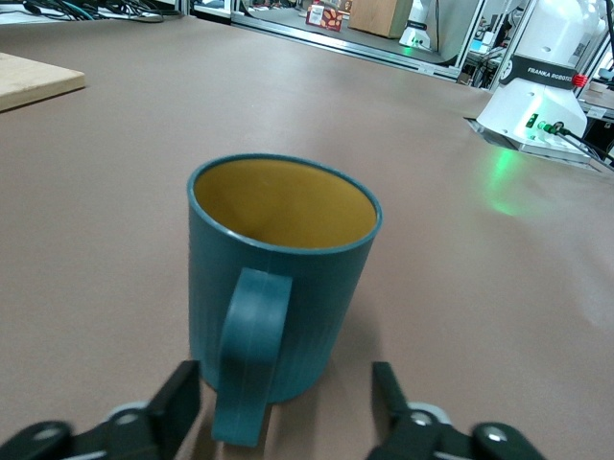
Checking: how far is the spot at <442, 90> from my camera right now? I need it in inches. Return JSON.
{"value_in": 43.3}

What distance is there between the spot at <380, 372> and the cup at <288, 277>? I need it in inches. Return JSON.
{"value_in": 2.2}

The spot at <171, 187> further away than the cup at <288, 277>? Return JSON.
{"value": true}

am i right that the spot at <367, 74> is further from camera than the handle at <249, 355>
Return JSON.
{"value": true}

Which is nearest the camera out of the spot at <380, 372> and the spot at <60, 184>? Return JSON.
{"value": "spot at <380, 372>"}

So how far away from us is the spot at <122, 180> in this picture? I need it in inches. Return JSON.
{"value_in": 12.4}

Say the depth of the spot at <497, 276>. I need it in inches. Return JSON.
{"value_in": 12.2}

